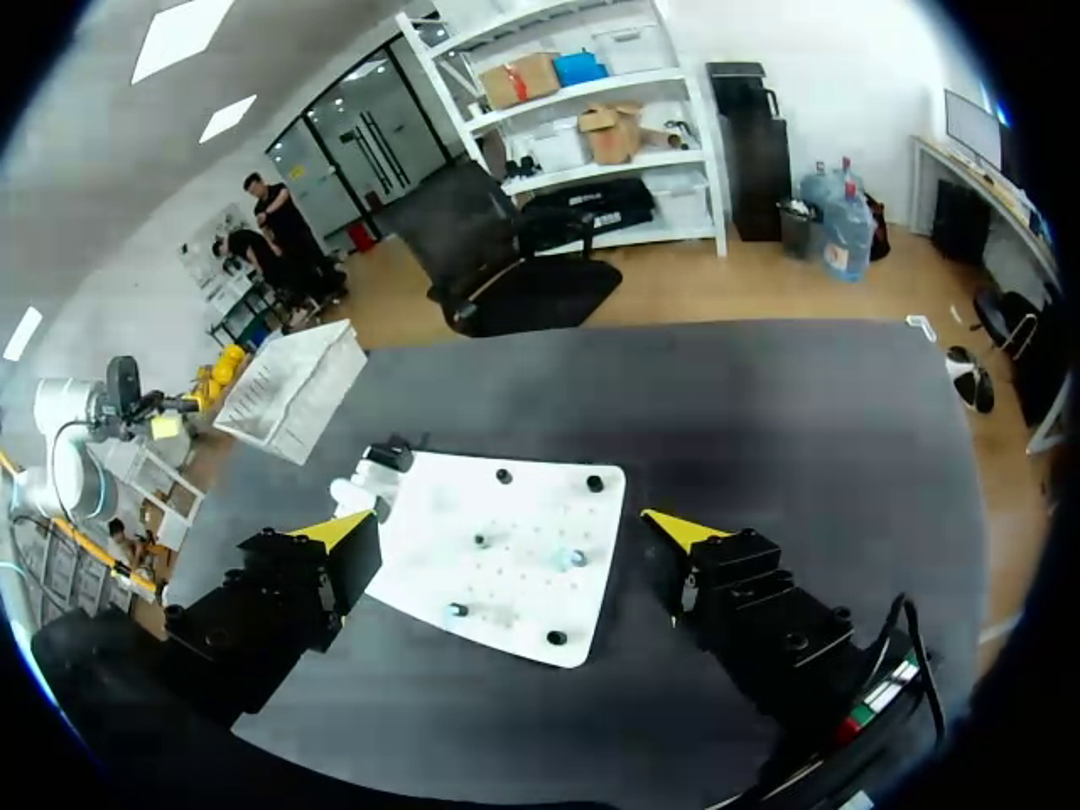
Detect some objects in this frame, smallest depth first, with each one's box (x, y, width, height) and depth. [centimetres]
- white perforated board: [351, 452, 275, 216], 25.5 cm
- white plastic bin: [214, 322, 152, 144], 62.2 cm
- cardboard box: [579, 103, 62, 62], 120.1 cm
- black trash bin: [778, 201, 44, 59], 121.6 cm
- white metal shelf: [503, 148, 202, 48], 130.5 cm
- white plastic bin: [525, 116, 66, 58], 139.9 cm
- white plastic bin: [643, 167, 67, 61], 145.6 cm
- white metal shelf: [540, 219, 177, 36], 165.6 cm

